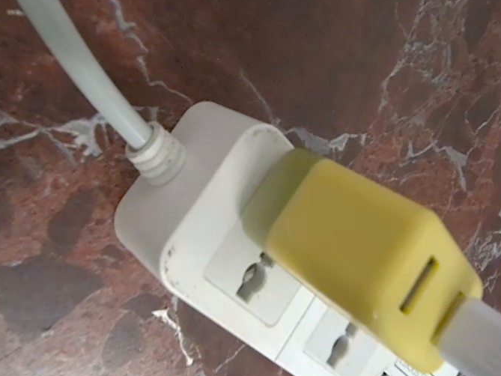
Operator: With the yellow adapter as the goal, is the required motion of the white power strip to the left or to the right in the image?
Robot: right
Operator: Considering only width, is the yellow adapter too wide to pass between fingers opened to 10 millimeters? Reply YES or NO.
Robot: YES
